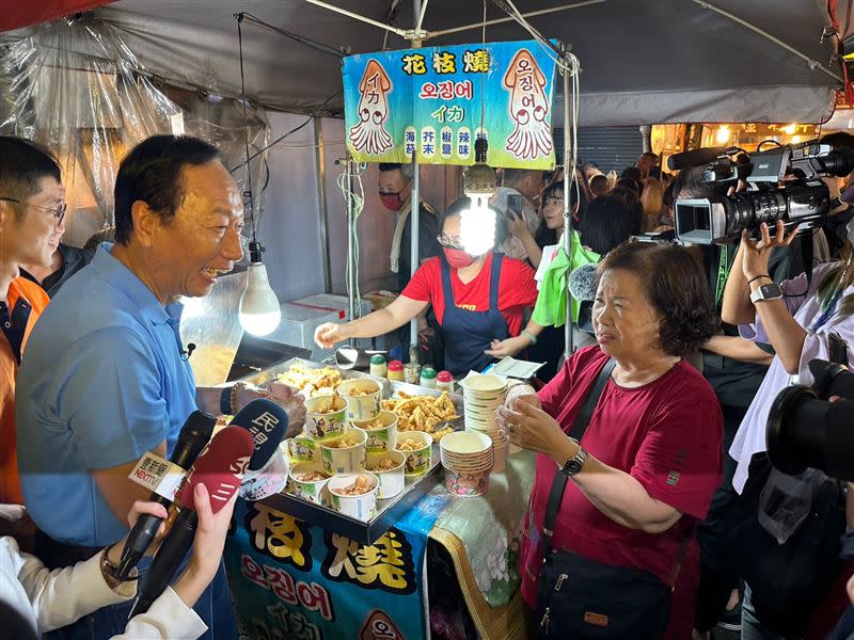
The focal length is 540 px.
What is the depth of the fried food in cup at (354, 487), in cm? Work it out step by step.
Endpoints: (339, 495), (365, 476)
Real size ≈ 12.2 cm
Apparent size = √((365 - 339)² + (495 - 476)²) = 32 px
Depth = focal length · real size / apparent size = 540 · 12.2 / 32 = 205.9 cm
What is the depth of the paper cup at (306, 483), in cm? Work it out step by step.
Endpoints: (315, 463), (315, 503)
Real size ≈ 16.1 cm
Apparent size = 503 - 463 = 40 px
Depth = focal length · real size / apparent size = 540 · 16.1 / 40 = 217.3 cm
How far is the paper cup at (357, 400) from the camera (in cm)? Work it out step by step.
Endpoints: (337, 391), (382, 391)
Real size ≈ 20.3 cm
Apparent size = 382 - 337 = 45 px
Depth = focal length · real size / apparent size = 540 · 20.3 / 45 = 243.6 cm
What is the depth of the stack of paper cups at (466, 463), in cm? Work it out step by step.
Endpoints: (466, 430), (466, 496)
Real size ≈ 26.6 cm
Apparent size = 496 - 430 = 66 px
Depth = focal length · real size / apparent size = 540 · 26.6 / 66 = 217.6 cm
